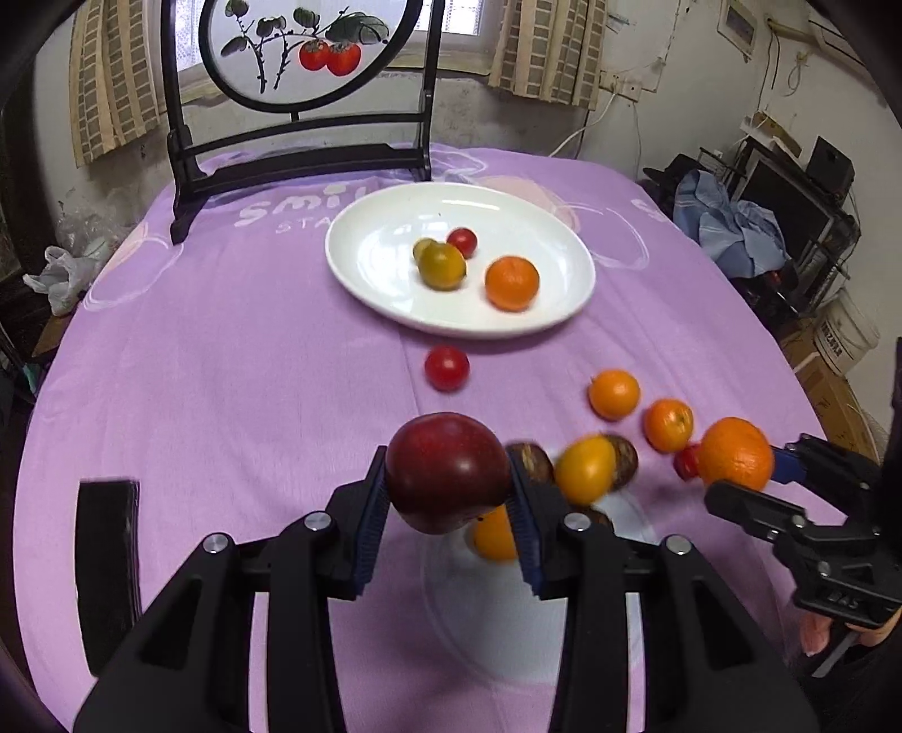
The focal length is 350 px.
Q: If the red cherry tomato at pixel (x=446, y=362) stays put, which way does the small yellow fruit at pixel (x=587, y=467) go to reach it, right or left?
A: Left.
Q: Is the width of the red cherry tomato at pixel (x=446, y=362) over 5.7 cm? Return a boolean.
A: False
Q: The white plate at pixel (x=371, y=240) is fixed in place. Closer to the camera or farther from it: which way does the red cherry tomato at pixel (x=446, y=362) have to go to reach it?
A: Farther.
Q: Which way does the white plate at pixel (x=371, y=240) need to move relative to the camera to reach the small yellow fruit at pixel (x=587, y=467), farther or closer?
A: Closer.
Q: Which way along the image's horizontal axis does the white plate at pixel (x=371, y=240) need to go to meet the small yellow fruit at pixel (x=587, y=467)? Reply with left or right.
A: Right.
